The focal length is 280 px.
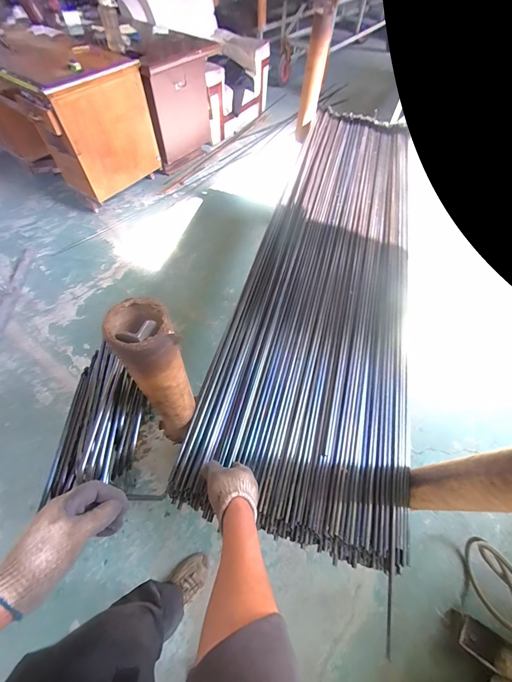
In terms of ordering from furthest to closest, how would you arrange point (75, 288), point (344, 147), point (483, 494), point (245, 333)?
point (75, 288)
point (344, 147)
point (245, 333)
point (483, 494)

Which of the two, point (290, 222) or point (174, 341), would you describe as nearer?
point (174, 341)

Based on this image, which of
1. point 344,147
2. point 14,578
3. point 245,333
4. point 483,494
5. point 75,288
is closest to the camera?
point 14,578

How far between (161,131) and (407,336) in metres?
2.140

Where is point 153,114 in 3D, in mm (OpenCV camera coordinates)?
(-684, -1507, 1841)

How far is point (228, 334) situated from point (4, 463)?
1271 millimetres

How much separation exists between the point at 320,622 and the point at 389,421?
83.6cm

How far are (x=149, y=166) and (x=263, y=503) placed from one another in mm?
2355

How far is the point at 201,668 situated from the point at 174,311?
5.125ft

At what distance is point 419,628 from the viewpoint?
102.6 cm

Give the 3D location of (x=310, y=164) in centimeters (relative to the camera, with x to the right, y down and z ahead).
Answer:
(24.6, -80.0, 125.4)

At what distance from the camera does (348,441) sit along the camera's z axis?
67.6 centimetres

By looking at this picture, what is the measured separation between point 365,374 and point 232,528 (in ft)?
1.744

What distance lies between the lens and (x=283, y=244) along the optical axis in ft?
3.197

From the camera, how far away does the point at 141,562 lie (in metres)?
1.069

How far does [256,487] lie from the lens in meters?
0.509

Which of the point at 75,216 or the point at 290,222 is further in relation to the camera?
the point at 75,216

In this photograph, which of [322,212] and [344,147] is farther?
[344,147]

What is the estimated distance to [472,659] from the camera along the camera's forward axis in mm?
976

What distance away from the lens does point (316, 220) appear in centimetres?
108.5

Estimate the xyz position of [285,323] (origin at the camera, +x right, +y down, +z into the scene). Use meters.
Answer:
(0.087, -0.051, 0.827)

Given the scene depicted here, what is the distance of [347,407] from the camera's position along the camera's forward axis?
717 mm

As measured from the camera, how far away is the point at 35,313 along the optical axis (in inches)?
63.40
